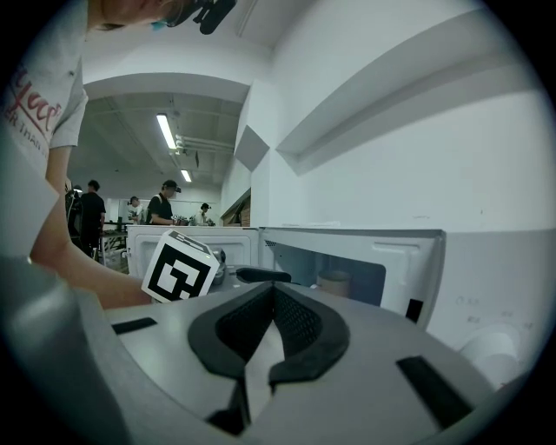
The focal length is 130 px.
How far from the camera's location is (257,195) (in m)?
0.90

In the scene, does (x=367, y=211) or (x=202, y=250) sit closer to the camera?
(x=202, y=250)

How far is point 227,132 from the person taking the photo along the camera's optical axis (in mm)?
2617

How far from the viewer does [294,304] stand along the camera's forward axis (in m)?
0.08

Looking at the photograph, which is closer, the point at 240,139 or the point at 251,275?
the point at 251,275

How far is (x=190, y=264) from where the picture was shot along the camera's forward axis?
10.7 cm

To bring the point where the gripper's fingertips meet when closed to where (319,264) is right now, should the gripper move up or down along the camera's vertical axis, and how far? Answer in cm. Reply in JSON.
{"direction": "down", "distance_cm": 11.9}

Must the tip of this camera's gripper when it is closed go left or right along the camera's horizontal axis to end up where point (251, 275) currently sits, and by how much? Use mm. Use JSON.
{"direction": "left", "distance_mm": 32}

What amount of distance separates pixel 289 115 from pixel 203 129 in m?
3.03

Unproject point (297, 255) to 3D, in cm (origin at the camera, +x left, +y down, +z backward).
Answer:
(-6.6, 12.3, -40.8)

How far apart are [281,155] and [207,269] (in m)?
0.78

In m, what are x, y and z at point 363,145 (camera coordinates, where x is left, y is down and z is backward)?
(-0.333, -0.277, -0.413)

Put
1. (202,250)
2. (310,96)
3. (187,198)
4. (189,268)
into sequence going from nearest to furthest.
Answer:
1. (189,268)
2. (202,250)
3. (310,96)
4. (187,198)

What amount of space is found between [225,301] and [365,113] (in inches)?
26.84

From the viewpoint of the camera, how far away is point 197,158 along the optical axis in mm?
3258

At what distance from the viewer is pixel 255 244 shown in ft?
1.10

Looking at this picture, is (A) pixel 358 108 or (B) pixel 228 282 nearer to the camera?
(B) pixel 228 282

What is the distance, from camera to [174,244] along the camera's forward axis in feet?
0.34

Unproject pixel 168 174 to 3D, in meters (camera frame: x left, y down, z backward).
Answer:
(4.293, -1.728, -4.226)

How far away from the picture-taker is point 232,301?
0.07 meters

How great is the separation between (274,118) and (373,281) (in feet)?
3.27

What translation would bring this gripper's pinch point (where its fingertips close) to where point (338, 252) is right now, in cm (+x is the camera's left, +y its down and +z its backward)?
(-7.8, -1.3, -3.4)

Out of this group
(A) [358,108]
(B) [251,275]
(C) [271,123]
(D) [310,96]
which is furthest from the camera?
(C) [271,123]

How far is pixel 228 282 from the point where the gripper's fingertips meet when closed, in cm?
7.6

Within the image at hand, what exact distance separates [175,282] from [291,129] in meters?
0.72

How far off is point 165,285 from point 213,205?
5.27m

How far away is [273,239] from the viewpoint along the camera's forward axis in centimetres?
28.9
